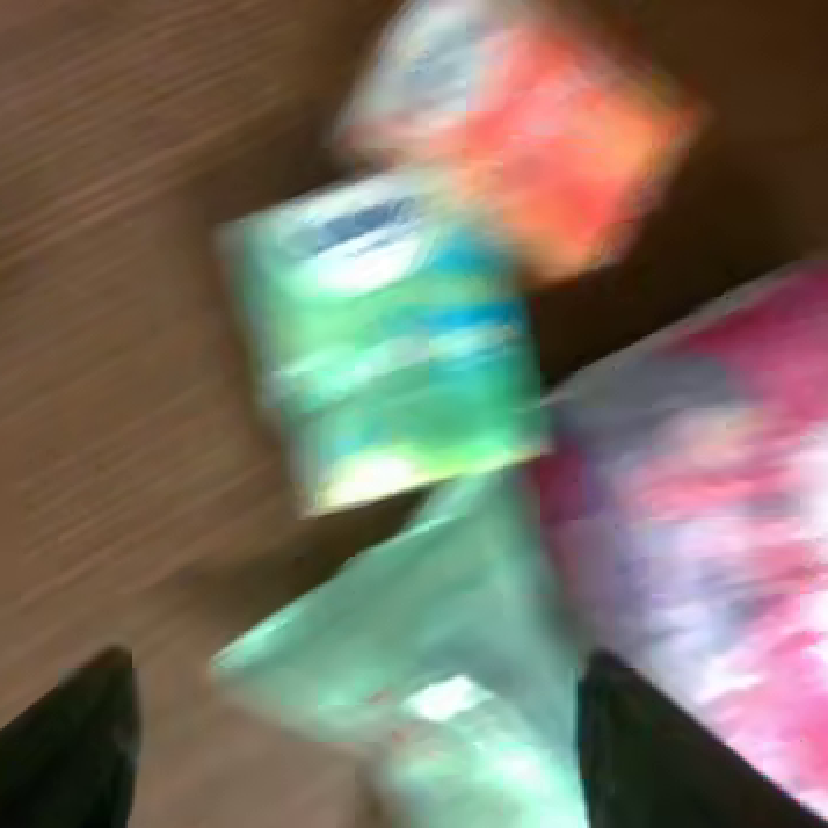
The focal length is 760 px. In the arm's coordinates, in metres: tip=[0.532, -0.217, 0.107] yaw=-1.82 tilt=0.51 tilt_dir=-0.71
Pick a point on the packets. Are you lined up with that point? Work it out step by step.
Packets: pixel (819, 511)
Spot straight below the gripper: (250, 555)
Error right in the image ≈ 0.126 m
Error up in the image ≈ 0.016 m
Image right, in the arm's axes = (cos(yaw), sin(yaw)) = (cos(-1.82), sin(-1.82)) = (-0.247, -0.969)
Image up, in the arm's axes = (-sin(yaw), cos(yaw)) = (0.969, -0.247)
Move = error right × image right + error up × image up = 0.126 × (-0.247, -0.969) + 0.016 × (0.969, -0.247) = (-0.016, -0.126) m
New position = tip + move = (0.532, -0.217) + (-0.016, -0.126) = (0.516, -0.343) m
Distance to move = √((-0.016)² + (-0.126)²) = 0.127 m
Lined up (within 0.02 m)? 0.127 ≥ 0.02, so no
